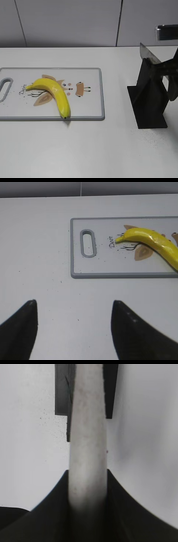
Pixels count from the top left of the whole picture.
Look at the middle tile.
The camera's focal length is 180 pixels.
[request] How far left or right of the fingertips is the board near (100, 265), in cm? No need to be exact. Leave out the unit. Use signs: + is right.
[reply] +7
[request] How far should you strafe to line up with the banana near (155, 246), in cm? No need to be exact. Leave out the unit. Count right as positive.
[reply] +20
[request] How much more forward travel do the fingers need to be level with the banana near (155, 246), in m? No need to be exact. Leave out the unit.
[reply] 0.34
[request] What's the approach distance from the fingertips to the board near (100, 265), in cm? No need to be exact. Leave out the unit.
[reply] 31
